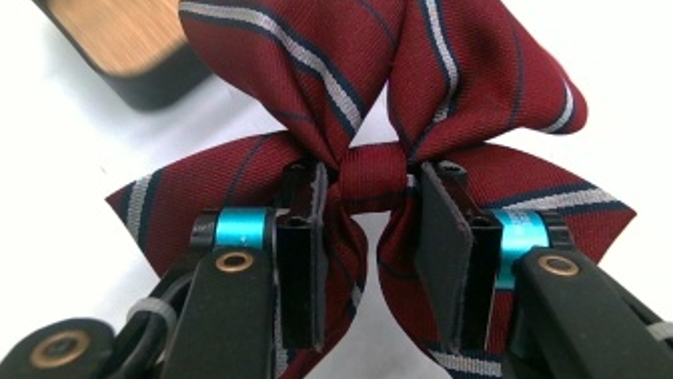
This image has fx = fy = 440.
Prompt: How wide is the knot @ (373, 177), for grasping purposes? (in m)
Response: 0.014

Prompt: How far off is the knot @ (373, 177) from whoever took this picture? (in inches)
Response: 3.6

